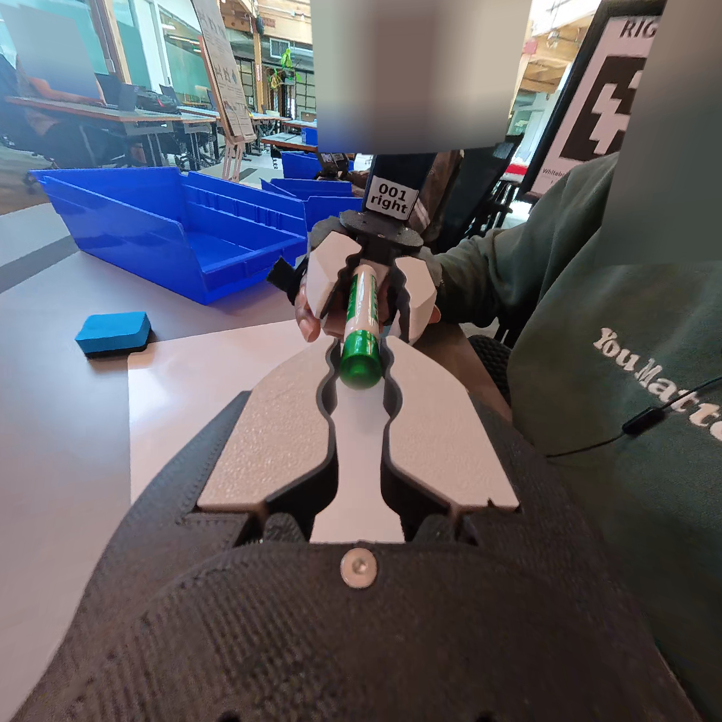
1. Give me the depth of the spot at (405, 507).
7.3cm
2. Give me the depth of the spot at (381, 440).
25.6cm
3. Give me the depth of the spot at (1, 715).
12.3cm
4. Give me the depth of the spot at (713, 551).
15.6cm
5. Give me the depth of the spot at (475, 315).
43.5cm
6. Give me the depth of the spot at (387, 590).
4.7cm
